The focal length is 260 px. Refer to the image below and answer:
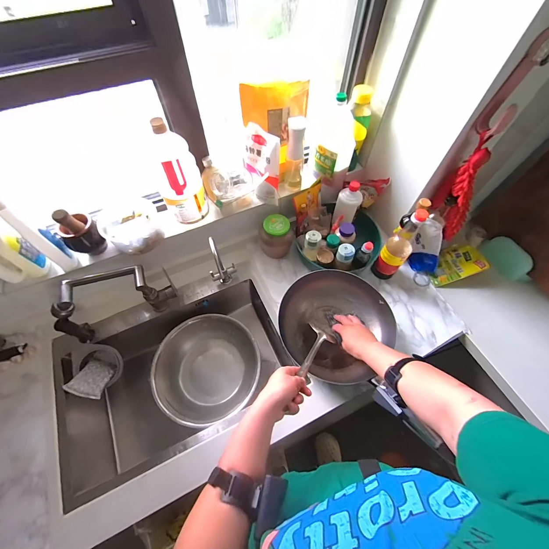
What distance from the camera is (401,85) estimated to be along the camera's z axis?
704 mm

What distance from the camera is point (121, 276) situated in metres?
0.771

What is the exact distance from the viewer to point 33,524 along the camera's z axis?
56.8 cm

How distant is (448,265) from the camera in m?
0.885

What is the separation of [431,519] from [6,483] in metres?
0.896

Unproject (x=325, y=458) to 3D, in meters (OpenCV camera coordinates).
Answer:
(0.239, 0.865, 1.232)

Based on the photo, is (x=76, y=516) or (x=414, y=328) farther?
(x=414, y=328)

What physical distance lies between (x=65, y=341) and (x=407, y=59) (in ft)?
3.962

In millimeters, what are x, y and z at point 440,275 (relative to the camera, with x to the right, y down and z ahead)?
(563, 4, 883)

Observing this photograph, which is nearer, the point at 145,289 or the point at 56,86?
the point at 56,86

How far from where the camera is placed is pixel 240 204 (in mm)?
831

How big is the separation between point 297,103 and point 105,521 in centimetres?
114.7

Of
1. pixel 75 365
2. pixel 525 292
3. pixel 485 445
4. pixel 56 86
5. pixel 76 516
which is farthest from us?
pixel 525 292

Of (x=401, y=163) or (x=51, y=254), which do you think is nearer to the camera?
(x=51, y=254)

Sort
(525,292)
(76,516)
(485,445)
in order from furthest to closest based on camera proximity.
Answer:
(525,292)
(76,516)
(485,445)

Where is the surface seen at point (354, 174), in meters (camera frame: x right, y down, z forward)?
(0.295, -0.367, 0.958)

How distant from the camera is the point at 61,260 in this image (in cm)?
66.8

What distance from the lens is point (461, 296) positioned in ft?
2.757

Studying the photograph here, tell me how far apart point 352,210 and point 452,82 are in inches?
14.73

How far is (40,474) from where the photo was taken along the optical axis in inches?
24.44

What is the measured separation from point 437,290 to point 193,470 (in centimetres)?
91.1

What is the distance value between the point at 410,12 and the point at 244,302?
92.2 centimetres

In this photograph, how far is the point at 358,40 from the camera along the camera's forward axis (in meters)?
0.691
